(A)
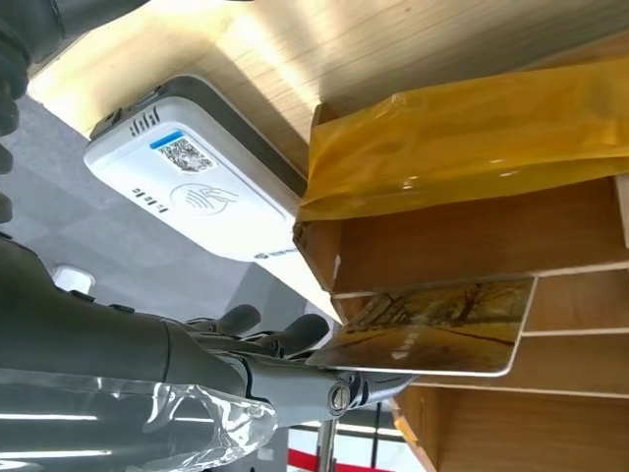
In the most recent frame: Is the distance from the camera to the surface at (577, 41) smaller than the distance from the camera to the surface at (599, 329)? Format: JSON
{"value": false}
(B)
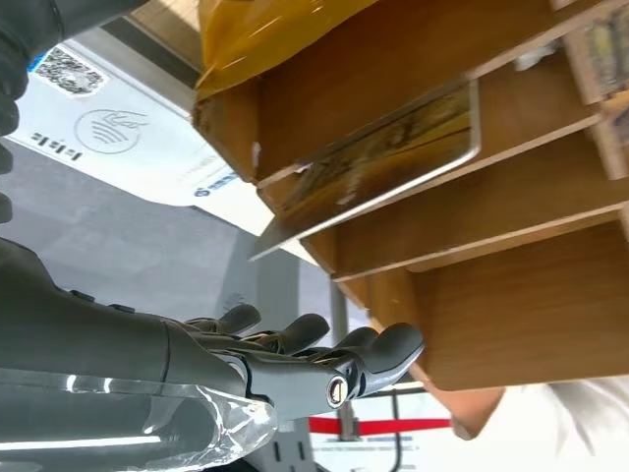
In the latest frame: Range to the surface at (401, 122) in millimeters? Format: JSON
{"value_mm": 123}
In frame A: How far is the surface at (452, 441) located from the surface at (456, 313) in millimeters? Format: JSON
{"value_mm": 148}
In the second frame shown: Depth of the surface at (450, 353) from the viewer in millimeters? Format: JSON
{"value_mm": 227}
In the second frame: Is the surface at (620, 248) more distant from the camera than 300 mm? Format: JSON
{"value": false}
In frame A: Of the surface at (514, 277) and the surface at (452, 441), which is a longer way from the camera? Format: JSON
{"value": "surface at (452, 441)"}
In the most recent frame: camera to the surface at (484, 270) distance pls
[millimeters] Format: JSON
{"value_mm": 232}
